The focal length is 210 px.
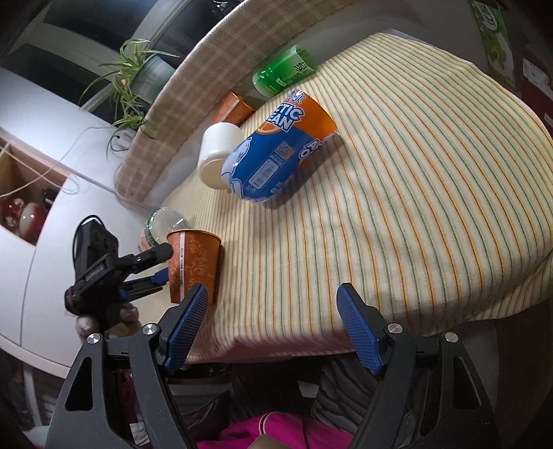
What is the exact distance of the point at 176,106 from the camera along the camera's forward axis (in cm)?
39.9

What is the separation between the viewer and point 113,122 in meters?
0.669

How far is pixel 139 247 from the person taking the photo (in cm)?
35.5

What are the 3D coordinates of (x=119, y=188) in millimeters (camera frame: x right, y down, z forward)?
(-533, -144, 592)

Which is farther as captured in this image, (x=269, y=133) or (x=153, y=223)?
(x=153, y=223)

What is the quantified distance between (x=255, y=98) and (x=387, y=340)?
458 mm

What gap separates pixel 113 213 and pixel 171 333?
744 millimetres

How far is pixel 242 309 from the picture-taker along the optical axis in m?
0.207

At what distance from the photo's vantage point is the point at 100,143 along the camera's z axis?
1.949ft

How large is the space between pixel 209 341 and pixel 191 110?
0.469 m

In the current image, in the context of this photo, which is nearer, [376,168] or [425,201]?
[425,201]

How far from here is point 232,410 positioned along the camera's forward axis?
1.039 ft

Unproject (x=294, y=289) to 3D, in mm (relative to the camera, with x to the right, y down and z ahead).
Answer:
(19, 51, 174)

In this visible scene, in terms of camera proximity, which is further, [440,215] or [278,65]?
[278,65]

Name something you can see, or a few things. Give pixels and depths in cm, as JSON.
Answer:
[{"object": "potted plant", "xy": [135, 79], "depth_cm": 38.9}]

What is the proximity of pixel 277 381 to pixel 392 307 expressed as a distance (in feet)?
1.151

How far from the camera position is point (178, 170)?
0.573 metres

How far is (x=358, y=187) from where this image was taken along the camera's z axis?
0.166 metres
